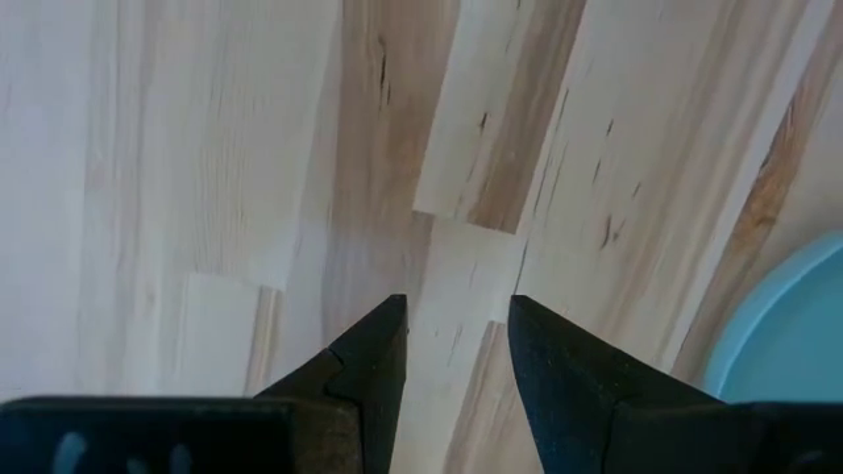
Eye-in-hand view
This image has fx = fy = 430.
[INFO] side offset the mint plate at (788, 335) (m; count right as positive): 0.15
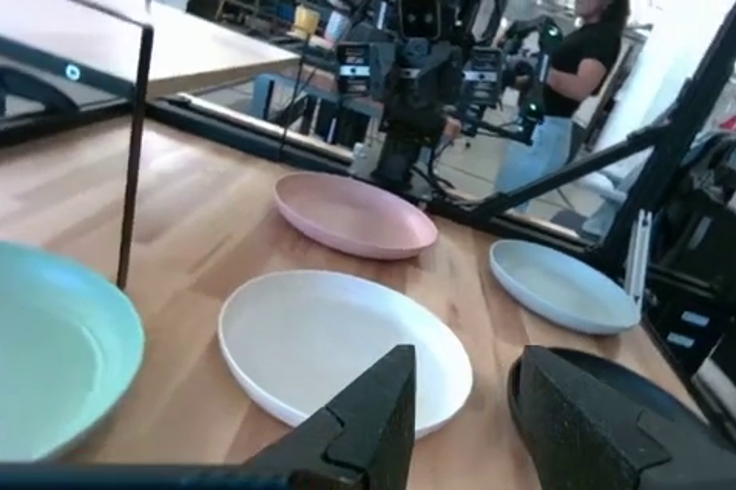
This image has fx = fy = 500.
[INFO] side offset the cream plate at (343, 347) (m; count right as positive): -0.08
